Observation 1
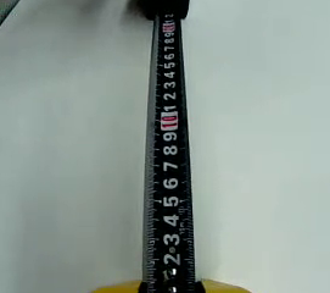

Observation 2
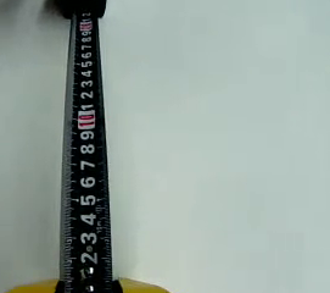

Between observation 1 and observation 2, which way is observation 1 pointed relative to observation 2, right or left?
left
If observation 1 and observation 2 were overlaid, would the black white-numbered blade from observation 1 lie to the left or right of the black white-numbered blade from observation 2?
right
